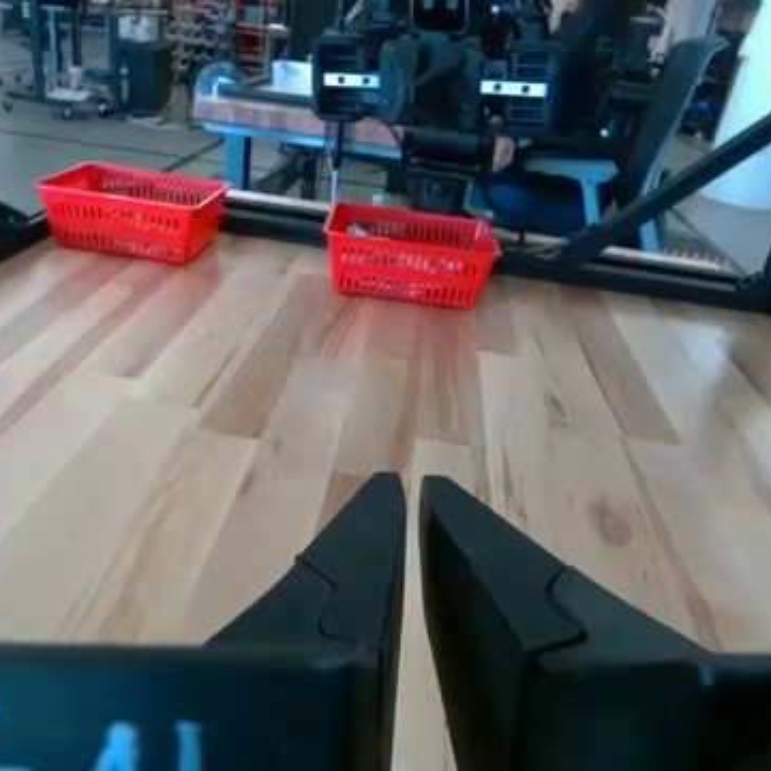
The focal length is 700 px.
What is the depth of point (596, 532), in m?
0.361
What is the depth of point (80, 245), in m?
0.649
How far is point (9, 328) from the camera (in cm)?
48.7
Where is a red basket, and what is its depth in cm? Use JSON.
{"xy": [129, 213], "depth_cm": 62.5}
